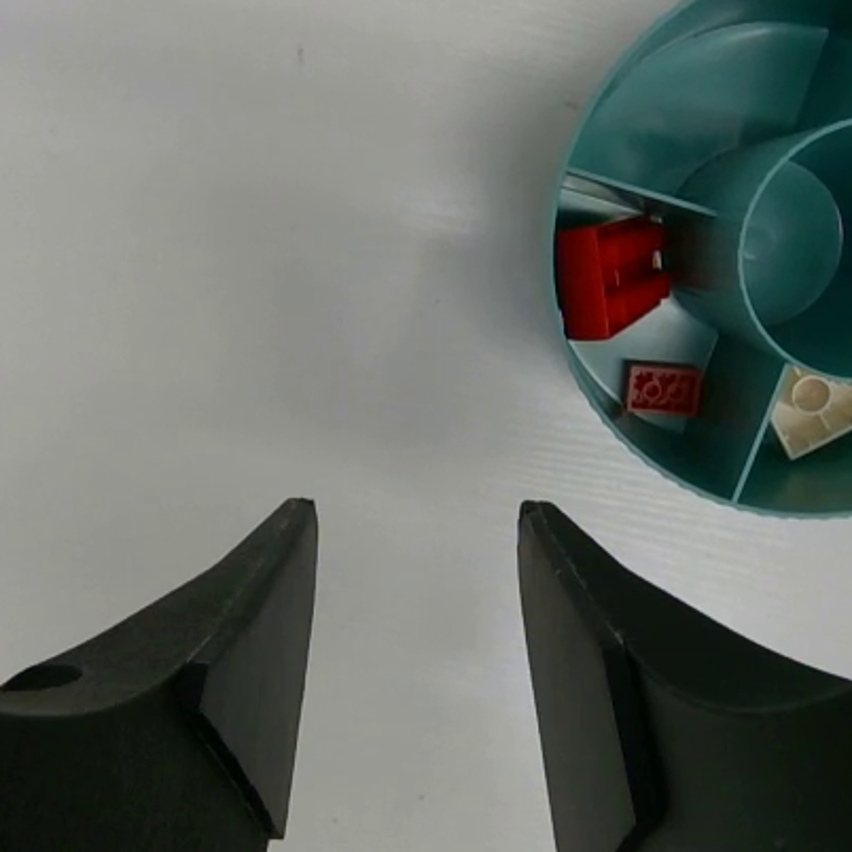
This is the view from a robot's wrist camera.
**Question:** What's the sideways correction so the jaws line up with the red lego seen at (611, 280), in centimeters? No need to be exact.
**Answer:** 6 cm right

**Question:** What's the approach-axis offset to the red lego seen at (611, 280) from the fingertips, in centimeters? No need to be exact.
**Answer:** 10 cm

